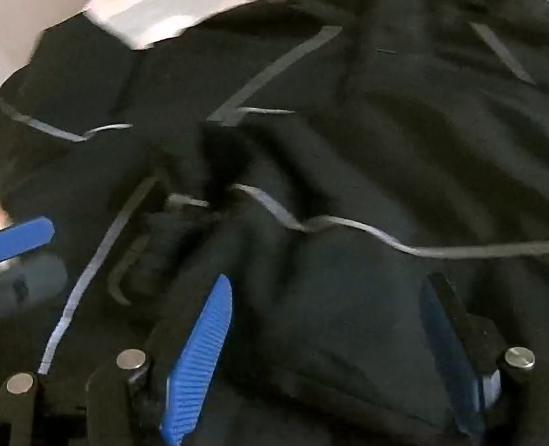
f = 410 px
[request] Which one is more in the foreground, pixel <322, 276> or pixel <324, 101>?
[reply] pixel <322, 276>
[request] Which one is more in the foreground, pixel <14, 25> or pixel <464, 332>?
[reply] pixel <464, 332>
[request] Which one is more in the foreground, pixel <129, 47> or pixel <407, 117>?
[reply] pixel <407, 117>
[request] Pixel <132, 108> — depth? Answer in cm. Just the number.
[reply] 34.6
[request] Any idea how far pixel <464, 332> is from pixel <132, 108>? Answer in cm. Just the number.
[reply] 34.1
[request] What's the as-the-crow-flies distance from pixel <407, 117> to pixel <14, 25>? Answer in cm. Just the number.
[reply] 133.7
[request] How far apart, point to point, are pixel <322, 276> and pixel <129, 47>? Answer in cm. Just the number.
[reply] 34.2
